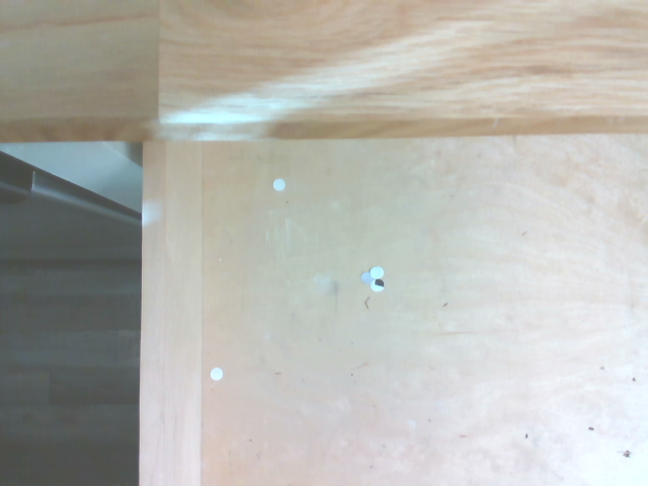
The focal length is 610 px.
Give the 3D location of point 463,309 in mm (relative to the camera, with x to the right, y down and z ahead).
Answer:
(84, 44, 377)

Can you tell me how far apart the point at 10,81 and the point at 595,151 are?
1.062 ft

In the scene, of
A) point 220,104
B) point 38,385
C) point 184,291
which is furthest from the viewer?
point 38,385

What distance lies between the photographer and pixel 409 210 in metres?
0.379

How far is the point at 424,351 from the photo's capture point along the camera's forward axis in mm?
375

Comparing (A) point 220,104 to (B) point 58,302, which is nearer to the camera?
(A) point 220,104

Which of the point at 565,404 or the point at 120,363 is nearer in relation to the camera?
the point at 565,404

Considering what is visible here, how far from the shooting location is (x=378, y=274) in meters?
0.376

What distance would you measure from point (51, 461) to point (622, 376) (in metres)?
1.104

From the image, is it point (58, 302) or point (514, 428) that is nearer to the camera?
point (514, 428)

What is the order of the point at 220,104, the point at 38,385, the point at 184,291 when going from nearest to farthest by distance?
the point at 220,104, the point at 184,291, the point at 38,385

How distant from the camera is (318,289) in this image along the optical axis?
0.374 metres

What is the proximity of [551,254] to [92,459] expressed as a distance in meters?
1.058

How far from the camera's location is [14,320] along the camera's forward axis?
46.22 inches

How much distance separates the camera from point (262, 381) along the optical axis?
1.218ft

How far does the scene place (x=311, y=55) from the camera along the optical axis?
0.680ft

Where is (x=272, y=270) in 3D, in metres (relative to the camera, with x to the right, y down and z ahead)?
(-0.032, 0.021, 0.374)

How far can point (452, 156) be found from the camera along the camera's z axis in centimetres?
38.2

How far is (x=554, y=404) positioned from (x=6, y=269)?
109.8 cm

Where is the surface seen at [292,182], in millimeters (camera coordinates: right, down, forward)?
(-20, -34, 379)

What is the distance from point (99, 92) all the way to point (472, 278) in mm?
248

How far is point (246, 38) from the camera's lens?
20.7 cm

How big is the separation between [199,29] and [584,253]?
0.277m
